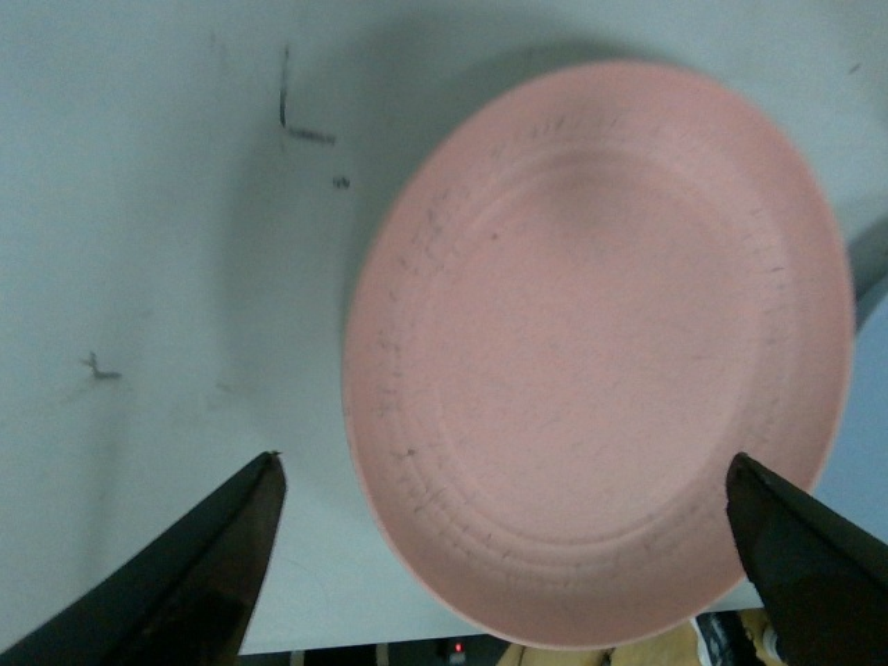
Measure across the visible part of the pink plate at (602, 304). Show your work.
Actual size ≈ 21.7 cm
Edge pixels: (422, 580), (771, 124)
Size in the image = √((771 - 422)² + (580 - 124)²) = 574 px
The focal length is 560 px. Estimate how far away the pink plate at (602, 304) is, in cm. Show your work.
Distance = focal length × actual size / size in the image = 560 × 21.7 / 574 = 21.2 cm
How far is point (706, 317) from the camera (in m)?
0.245
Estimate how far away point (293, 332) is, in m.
0.207
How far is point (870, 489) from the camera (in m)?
0.294
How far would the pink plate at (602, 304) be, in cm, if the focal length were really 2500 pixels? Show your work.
Distance = focal length × actual size / size in the image = 2500 × 21.7 / 574 = 94.5 cm
